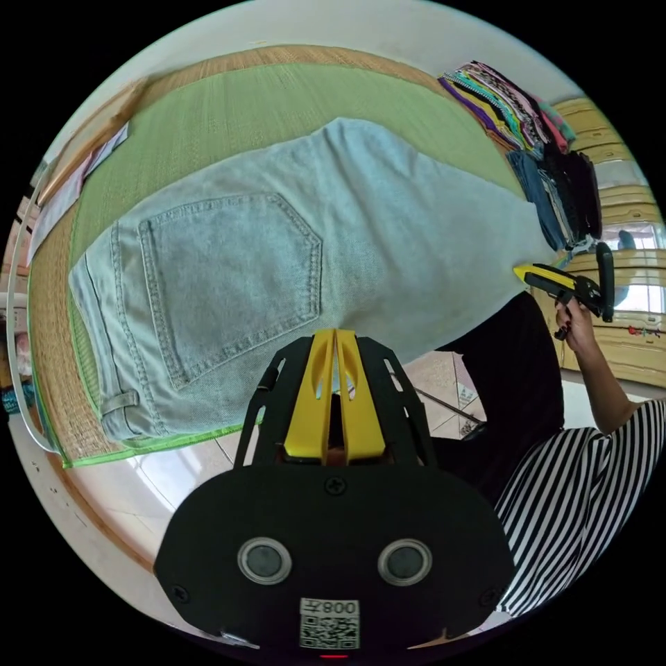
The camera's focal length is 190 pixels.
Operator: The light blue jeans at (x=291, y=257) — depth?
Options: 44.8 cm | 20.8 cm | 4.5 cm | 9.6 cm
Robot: 20.8 cm
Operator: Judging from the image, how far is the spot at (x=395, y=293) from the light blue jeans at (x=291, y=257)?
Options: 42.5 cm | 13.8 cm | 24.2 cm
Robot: 13.8 cm
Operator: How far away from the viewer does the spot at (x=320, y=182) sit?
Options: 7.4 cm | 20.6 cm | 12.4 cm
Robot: 20.6 cm
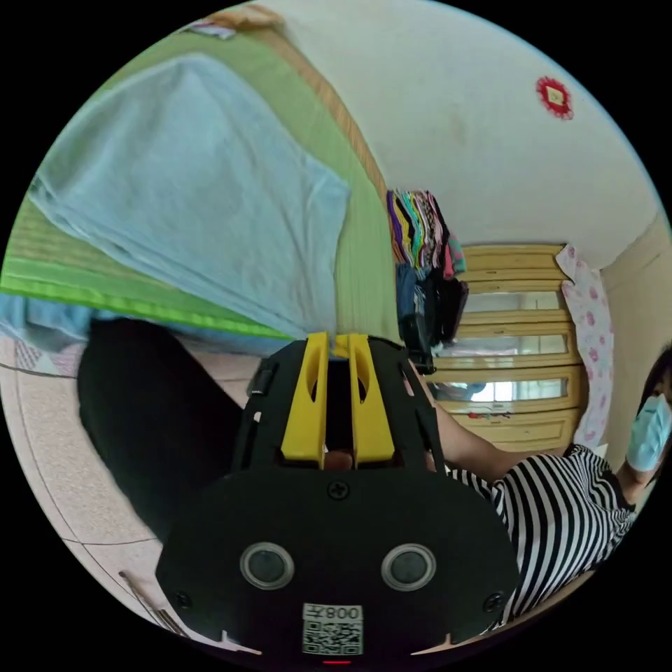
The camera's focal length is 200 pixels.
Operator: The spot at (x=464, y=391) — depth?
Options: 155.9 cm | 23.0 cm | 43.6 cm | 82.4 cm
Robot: 155.9 cm
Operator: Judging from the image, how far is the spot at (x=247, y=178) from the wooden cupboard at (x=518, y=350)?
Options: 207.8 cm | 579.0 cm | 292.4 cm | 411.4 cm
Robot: 207.8 cm
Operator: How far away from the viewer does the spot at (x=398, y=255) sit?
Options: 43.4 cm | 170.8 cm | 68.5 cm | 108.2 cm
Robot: 108.2 cm
